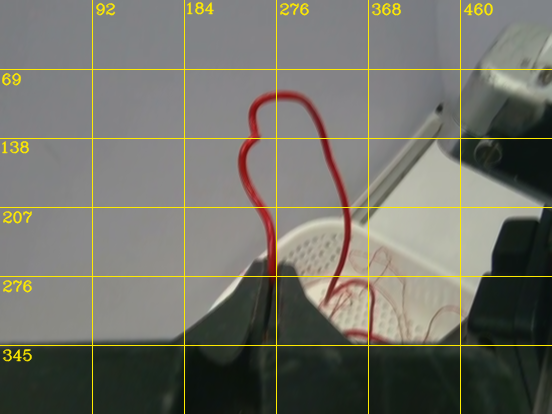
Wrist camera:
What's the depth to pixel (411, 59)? 23.3 in
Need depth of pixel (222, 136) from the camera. 16.1 in
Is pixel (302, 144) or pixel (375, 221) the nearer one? pixel (302, 144)
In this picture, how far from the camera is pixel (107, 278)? 14.7 in
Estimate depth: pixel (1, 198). 11.5 in
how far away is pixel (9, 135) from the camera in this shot 11.2 in
